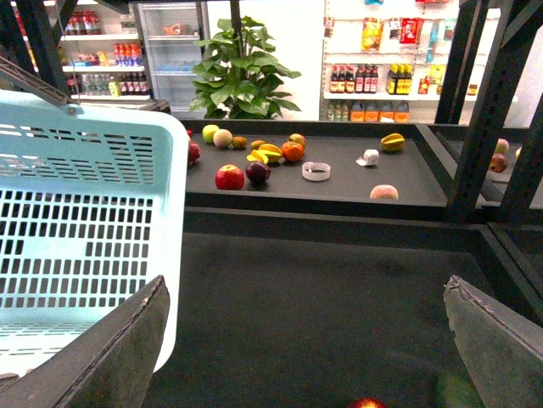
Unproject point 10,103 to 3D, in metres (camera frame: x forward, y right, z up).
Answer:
(0.335, -0.262, 0.105)

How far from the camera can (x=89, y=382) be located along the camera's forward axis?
0.064 metres

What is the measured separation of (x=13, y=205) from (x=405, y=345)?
2.186 feet

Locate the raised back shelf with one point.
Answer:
[338,192]

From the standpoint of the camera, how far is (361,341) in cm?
60.5

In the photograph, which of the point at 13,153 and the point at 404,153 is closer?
the point at 13,153

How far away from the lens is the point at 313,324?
0.640 meters

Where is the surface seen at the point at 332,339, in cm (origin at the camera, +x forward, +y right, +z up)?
(61.0, 10.9, -23.8)

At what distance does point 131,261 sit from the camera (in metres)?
0.488

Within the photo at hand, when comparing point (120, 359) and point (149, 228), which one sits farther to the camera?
point (149, 228)

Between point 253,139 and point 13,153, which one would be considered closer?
point 13,153

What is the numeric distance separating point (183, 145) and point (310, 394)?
0.425m

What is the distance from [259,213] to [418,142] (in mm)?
863

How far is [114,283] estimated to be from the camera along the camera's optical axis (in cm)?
48.3

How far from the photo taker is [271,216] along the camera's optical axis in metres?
0.845

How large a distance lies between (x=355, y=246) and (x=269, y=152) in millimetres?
590

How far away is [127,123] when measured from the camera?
1.187 ft

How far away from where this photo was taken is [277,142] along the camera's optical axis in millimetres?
1484
